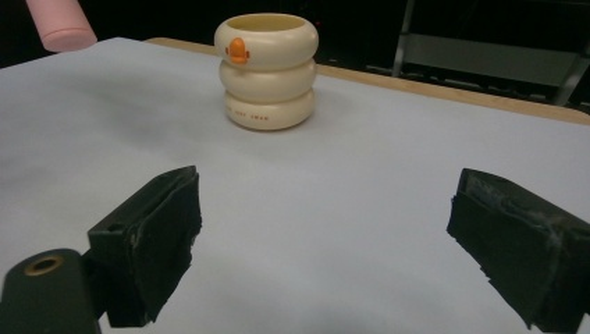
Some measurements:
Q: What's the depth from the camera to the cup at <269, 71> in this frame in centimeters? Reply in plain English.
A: About 28.1cm from the camera.
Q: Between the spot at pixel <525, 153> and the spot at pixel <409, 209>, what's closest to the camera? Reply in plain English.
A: The spot at pixel <409, 209> is in front.
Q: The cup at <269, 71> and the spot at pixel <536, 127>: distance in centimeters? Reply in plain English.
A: Straight line: 29.7cm.
